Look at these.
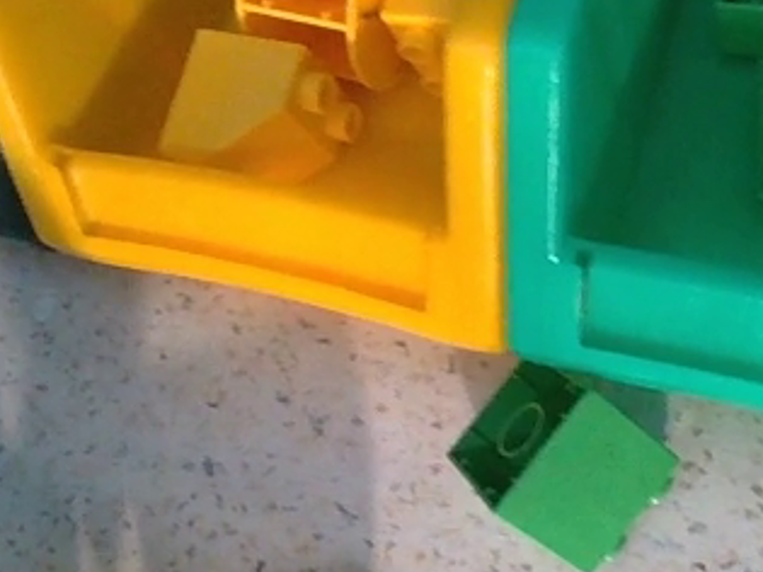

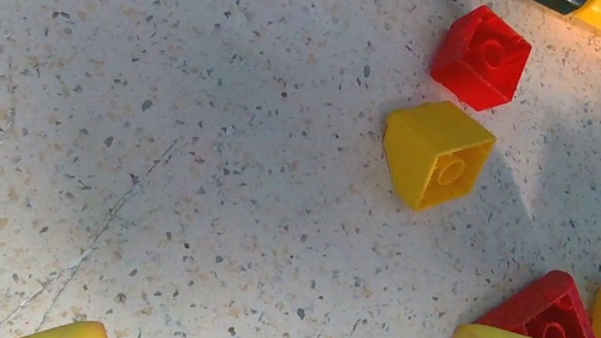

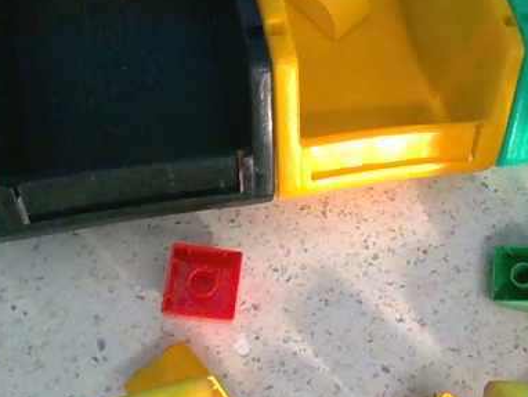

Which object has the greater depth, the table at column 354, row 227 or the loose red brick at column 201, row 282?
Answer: table
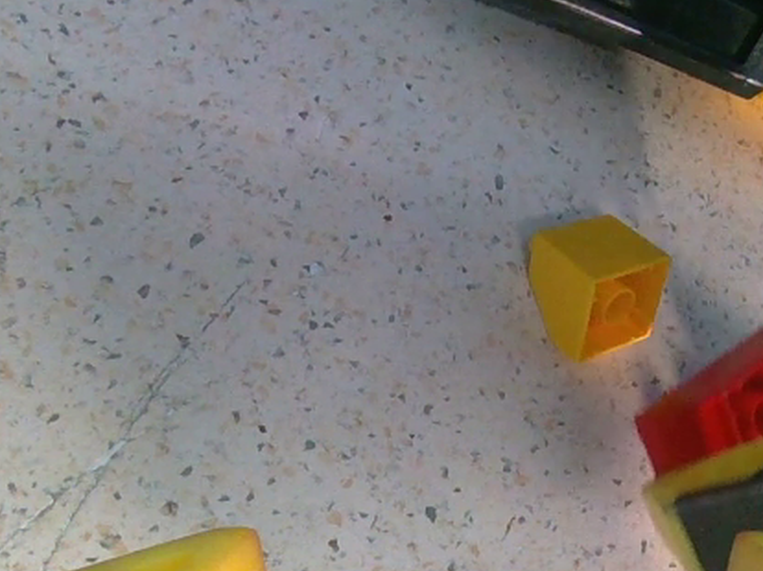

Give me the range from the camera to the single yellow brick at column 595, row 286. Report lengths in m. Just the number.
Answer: 0.211
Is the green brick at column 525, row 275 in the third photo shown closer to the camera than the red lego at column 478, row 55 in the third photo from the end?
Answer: no
